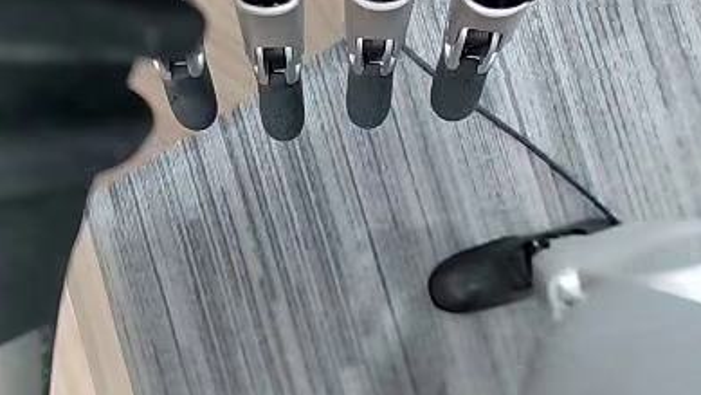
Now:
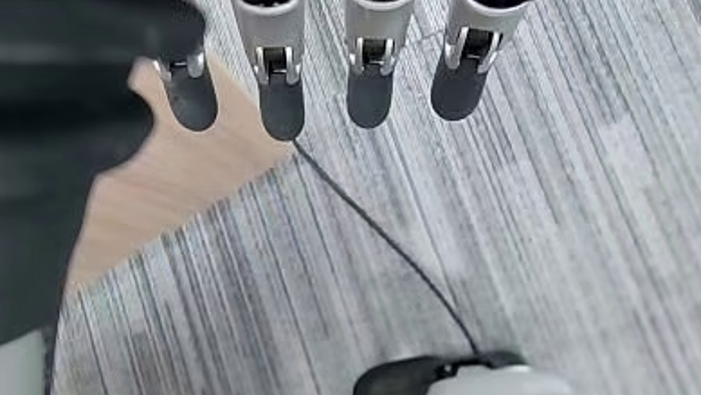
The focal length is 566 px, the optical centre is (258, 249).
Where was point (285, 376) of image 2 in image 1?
[349, 268]
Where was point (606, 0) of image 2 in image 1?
out of view
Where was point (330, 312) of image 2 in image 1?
[402, 203]
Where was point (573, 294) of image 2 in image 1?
[678, 185]
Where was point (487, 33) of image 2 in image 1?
on the gripper
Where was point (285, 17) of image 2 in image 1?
on the gripper
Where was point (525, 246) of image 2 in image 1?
[628, 131]
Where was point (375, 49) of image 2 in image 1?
on the gripper
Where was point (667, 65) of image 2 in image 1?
out of view
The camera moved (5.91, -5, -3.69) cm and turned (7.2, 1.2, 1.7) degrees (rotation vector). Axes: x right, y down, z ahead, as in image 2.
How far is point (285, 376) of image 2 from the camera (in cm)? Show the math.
Match in image 1: (349, 268)
Lens distortion: small
Corrected for the turn = (349, 268) rotated by (-7.2, -1.2, -1.7) degrees = (339, 337)
Shift in x = 339 − 285 = 54 px
Pixels from centre = 339 − 258 = 81 px
Depth = (focal length × move right − pixels from centre × move ahead) ÷ shift = (566 × 5.91 − 81 × (-3.69)) ÷ 54 = (3345.06 − (-298.89)) ÷ 54 = 3643.95 ÷ 54 = 67.5 cm
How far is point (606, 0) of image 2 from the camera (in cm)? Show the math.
Match in image 1: out of view, so can't triangulate
Depth by eye ≈ 60.7 cm
